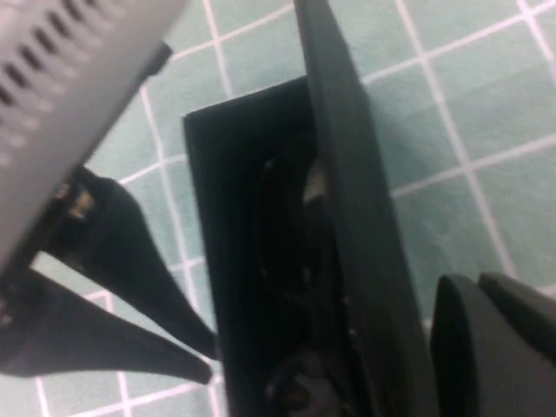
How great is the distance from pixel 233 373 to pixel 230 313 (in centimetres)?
2.3

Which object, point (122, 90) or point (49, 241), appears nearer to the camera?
point (122, 90)

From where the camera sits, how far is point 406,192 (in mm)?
237

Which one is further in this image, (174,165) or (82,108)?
(174,165)

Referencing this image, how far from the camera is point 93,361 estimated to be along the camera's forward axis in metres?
0.16

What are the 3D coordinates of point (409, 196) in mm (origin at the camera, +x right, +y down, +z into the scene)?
(60, -10, 236)

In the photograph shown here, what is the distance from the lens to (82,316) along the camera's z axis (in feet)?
0.51

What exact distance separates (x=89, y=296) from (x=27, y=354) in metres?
0.13

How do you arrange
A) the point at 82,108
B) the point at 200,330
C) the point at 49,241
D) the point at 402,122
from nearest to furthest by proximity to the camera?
the point at 82,108
the point at 49,241
the point at 200,330
the point at 402,122

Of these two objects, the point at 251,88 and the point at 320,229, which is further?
the point at 251,88

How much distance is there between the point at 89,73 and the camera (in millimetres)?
97

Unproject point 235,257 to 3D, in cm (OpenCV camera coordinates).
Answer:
(-1.6, 1.5, 21.1)

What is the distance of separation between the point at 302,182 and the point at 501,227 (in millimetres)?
85

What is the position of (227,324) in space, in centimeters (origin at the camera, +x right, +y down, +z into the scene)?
(-1.9, 4.0, 19.9)

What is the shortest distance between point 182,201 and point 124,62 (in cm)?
17.6

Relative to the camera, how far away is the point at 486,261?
21.8 cm

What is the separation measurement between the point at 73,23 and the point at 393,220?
0.524ft

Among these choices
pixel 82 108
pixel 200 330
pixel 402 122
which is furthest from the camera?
pixel 402 122

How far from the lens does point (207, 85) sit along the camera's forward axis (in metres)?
0.29

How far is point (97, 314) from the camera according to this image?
0.16m

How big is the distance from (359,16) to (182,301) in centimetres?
17.5

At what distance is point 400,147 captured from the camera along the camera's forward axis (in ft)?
0.80

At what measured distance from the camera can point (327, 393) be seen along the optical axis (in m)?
0.18
